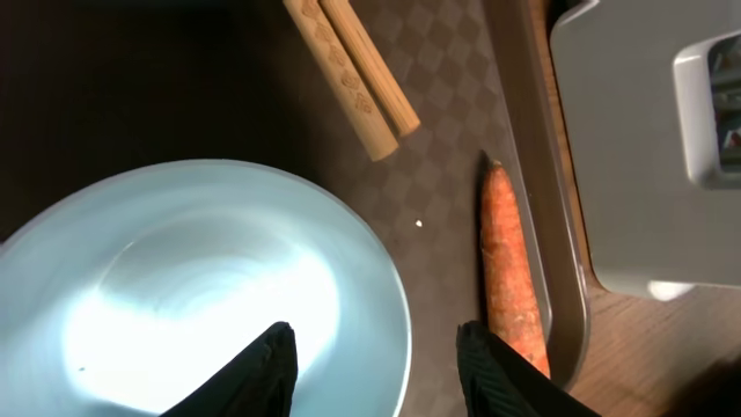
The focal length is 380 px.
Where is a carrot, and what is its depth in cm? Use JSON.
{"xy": [513, 313], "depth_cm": 17.9}
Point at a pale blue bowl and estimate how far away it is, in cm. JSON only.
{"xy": [199, 249], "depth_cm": 13.6}
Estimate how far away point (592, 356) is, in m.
0.24
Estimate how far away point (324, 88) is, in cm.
15.9
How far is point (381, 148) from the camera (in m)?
0.10
